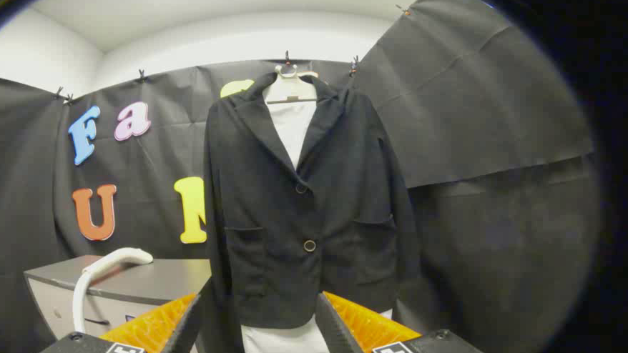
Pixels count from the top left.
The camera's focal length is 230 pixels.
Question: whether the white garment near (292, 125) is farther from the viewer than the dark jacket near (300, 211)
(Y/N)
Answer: Y.

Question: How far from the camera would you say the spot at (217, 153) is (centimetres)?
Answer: Around 49.4 cm.

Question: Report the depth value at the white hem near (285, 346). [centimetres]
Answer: Around 33.5 cm.

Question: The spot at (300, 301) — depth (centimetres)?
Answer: Around 36.2 cm.

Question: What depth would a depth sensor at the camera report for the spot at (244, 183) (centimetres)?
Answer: Around 44.9 cm.

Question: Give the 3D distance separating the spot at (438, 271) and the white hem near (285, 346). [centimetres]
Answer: Around 57.0 cm.

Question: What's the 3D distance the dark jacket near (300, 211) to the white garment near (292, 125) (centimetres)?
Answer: Around 22.6 cm.

